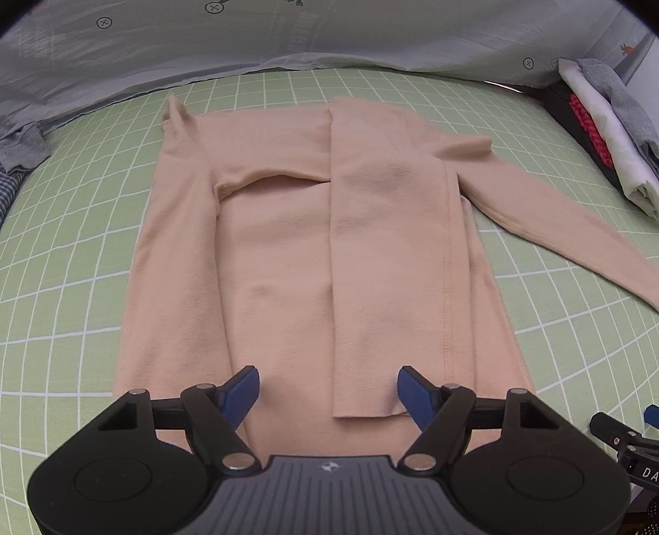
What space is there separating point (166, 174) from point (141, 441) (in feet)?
0.799

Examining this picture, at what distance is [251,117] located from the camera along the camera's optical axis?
300mm

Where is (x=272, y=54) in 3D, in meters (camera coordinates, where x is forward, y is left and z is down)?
(0.372, 0.090, -0.394)

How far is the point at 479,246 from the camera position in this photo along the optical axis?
223mm

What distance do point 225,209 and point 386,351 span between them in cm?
15.7

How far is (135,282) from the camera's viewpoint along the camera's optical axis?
184 millimetres

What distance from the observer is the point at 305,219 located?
0.218 metres

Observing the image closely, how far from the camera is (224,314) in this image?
0.184 metres

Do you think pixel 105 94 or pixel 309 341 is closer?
pixel 309 341

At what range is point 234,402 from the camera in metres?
0.109

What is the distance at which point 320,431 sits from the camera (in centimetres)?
15.5

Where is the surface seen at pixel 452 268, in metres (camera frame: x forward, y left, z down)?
(0.198, -0.085, -0.021)

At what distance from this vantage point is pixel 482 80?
0.432m

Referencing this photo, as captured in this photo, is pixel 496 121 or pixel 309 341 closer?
pixel 309 341

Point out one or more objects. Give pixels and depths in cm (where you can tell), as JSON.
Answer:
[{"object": "grey garment", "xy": [20, 148]}, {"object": "grey printed sheet", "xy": [288, 37], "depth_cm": 34.5}, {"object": "folded sleeve", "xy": [387, 263], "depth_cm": 20.1}]

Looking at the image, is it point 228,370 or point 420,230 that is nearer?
point 228,370

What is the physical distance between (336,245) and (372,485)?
17.3 cm
